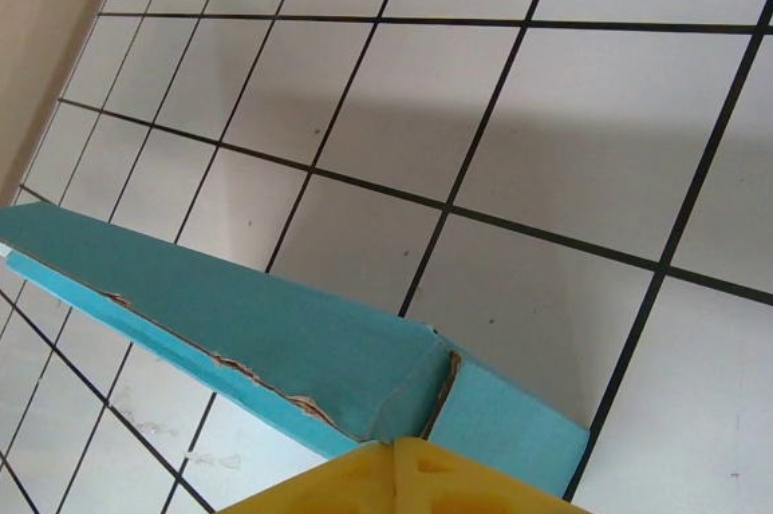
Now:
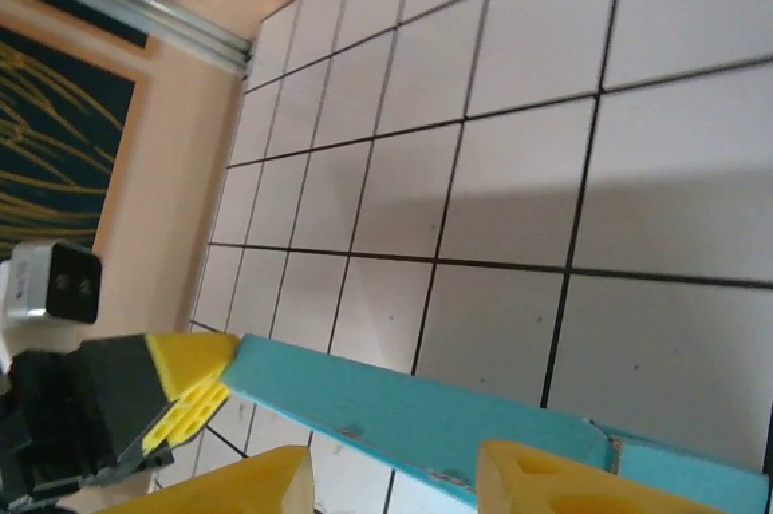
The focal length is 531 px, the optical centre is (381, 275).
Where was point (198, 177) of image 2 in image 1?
[62, 18]
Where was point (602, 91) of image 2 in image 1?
[529, 23]
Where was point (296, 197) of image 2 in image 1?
[173, 67]
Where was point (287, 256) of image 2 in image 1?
[148, 132]
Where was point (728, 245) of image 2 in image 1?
[611, 213]
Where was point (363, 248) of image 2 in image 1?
[236, 140]
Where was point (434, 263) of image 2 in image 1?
[309, 172]
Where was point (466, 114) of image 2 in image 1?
[382, 15]
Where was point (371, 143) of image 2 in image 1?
[270, 24]
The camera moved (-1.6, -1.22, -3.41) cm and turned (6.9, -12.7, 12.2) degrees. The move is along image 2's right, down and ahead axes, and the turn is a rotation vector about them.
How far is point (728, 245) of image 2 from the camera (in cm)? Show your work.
Match in image 1: (611, 213)
Lens distortion: small
With the camera's turn undone = (611, 213) rotated by (-6.9, 12.7, -12.2) degrees = (749, 207)
Disparity in y = 207 − 245 = -38 px
Pixels from centre = 207 − 275 = -68 px
Depth = (focal length × move down − pixels from centre × move ahead) ÷ disparity = (531 × (-1.22) − (-68) × (-3.41)) ÷ (-38) = (-647.82 − 231.88) ÷ (-38) = -879.7 ÷ (-38) = 23.2 cm
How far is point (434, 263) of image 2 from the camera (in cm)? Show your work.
Match in image 1: (309, 172)
Lens distortion: small
With the camera's turn undone = (309, 172) rotated by (-6.9, 12.7, -12.2) degrees = (414, 242)
Disparity in y = 242 − 263 = -21 px
Pixels from centre = 242 − 275 = -33 px
Depth = (focal length × move down − pixels from centre × move ahead) ÷ disparity = (531 × (-1.22) − (-33) × (-3.41)) ÷ (-21) = (-647.82 − 112.53) ÷ (-21) = -760.35 ÷ (-21) = 36.2 cm
